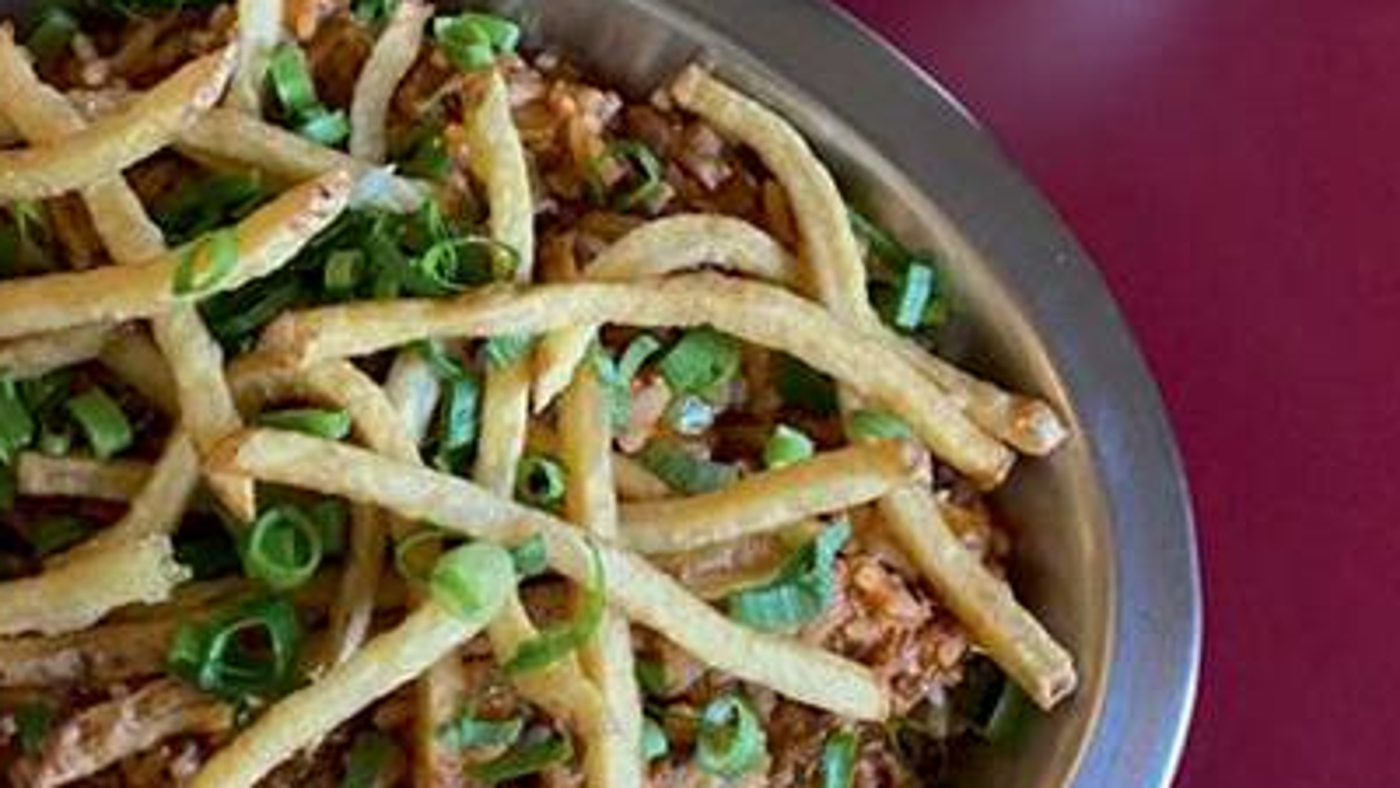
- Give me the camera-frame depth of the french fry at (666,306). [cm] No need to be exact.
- 64 cm
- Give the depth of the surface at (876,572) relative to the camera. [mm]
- 649 mm
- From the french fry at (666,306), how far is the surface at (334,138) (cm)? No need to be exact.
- 6 cm
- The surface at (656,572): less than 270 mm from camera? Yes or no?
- no
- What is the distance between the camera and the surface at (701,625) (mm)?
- 618 mm
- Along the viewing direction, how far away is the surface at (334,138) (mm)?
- 662 mm
